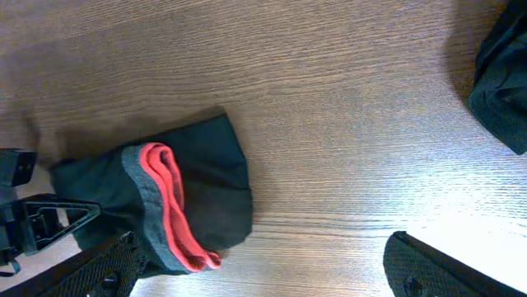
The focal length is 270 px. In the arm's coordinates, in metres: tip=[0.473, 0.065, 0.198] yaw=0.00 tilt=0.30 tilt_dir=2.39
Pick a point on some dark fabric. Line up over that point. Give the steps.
Dark fabric: at (498, 96)
Going straight down, the gripper lands at: (303, 139)
Gap right in the image ~ 0.166 m
Gap up in the image ~ 0.050 m
Image right, in the arm's axes = (cos(yaw), sin(yaw)) = (cos(0.00), sin(0.00)) = (1.000, 0.000)
Image up, in the arm's axes = (-sin(yaw), cos(yaw)) = (0.000, 1.000)
Move = gap right * image right + gap up * image up = 0.166 * (1.000, 0.000) + 0.050 * (0.000, 1.000) = (0.166, 0.050) m
New position = tip + move = (0.473, 0.065) + (0.166, 0.050) = (0.639, 0.115) m
Distance to move = sqrt(0.166**2 + 0.050**2) = 0.173 m
Lined up before moving (within 0.02 m)? 0.173 >= 0.02, so no
